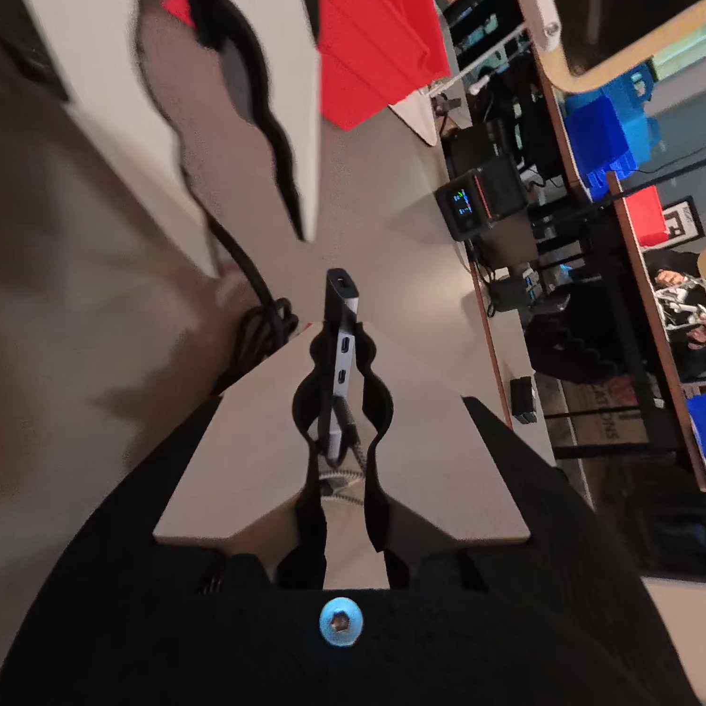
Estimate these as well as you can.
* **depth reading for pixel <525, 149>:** 2.30 metres
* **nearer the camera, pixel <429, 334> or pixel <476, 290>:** pixel <429, 334>
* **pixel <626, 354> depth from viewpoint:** 1.48 metres
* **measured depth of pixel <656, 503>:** 3.23 metres
